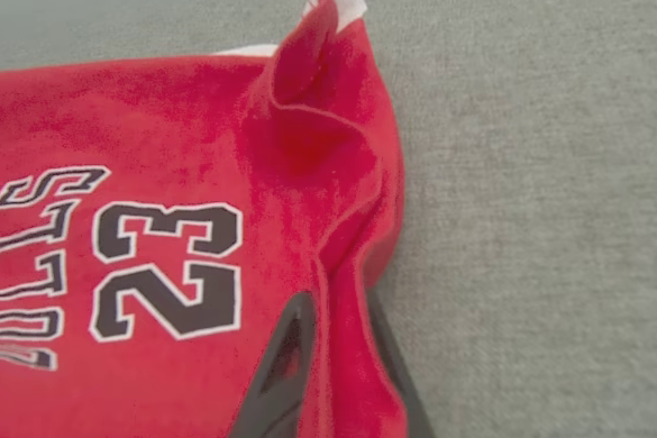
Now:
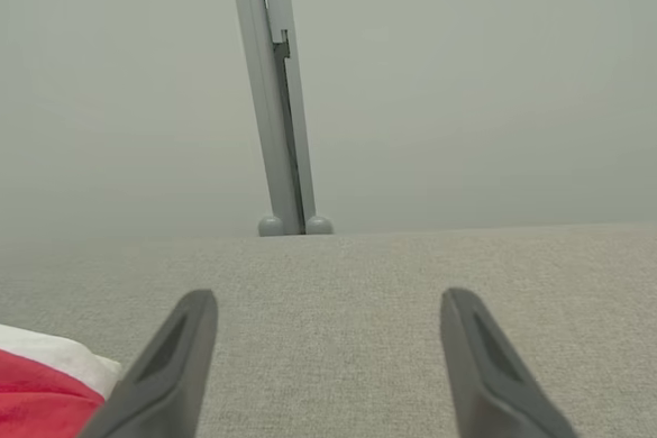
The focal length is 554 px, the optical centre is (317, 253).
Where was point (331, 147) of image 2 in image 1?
out of view
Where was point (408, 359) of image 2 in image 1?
[613, 94]
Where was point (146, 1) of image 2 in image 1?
out of view
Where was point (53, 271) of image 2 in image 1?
out of view
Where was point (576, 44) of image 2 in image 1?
out of view
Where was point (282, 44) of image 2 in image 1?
out of view
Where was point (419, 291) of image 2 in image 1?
out of view
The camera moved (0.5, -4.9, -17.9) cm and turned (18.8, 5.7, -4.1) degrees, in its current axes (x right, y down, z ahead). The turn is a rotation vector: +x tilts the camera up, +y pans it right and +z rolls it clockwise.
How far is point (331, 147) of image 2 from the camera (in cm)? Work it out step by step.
Same point in image 1: out of view, so can't triangulate
Estimated depth ~ 77.3 cm
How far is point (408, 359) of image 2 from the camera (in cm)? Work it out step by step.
Same point in image 1: (613, 94)
Lens distortion: small
Corrected for the turn = (613, 94) rotated by (-18.8, -5.7, 4.1) degrees = (541, 301)
Parallax in x = 541 - 408 = 133 px
Pixels from centre = 541 - 317 = 224 px
Depth = (focal length * move right - pixels from centre * move ahead) / parallax = (554 * 0.5 - 224 * (-17.9)) / 133 = (277 - (-4009.6)) / 133 = 4286.6 / 133 = 32.2 cm
